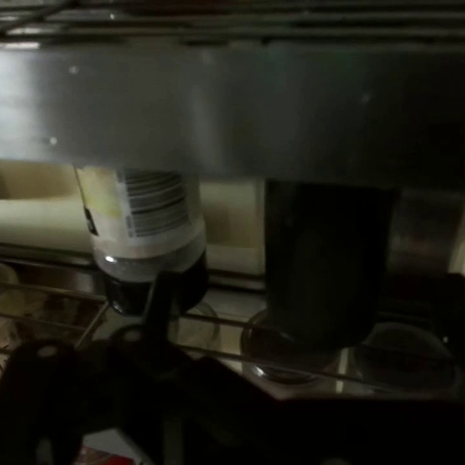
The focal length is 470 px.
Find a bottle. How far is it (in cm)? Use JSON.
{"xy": [141, 204], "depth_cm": 15.6}
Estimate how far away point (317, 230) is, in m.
0.142
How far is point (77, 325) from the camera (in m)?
0.218
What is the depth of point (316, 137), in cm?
8.5
